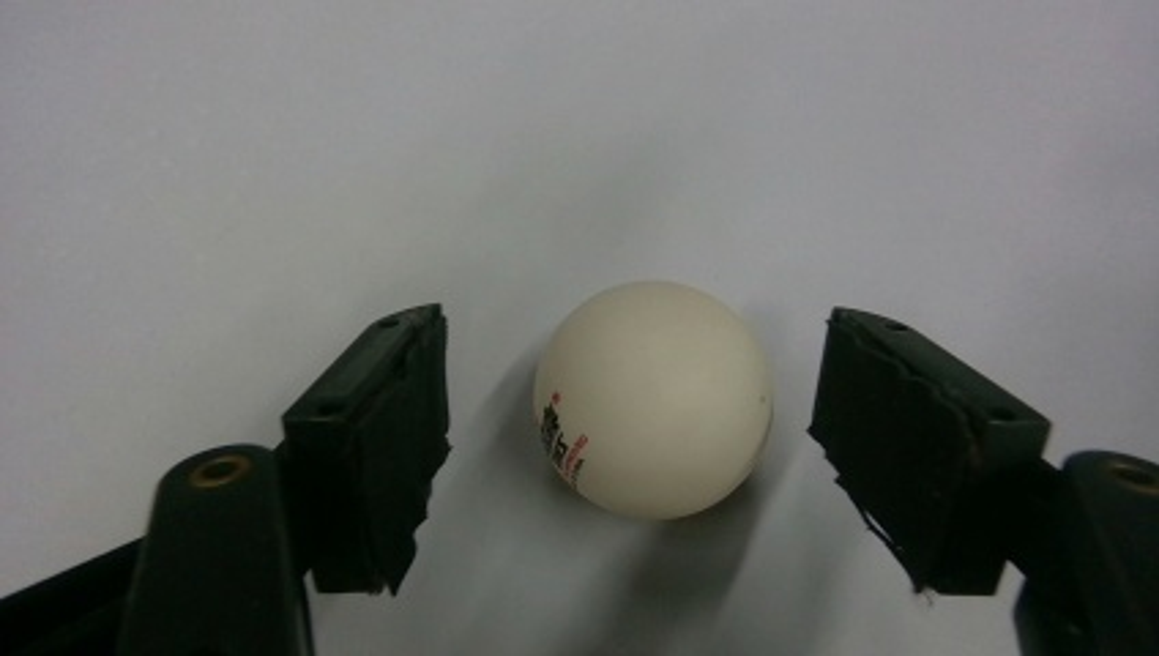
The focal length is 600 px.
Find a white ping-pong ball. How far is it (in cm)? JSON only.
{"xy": [654, 400], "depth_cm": 8.6}
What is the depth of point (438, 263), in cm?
13.6
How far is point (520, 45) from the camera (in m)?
0.165
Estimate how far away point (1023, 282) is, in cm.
13.6
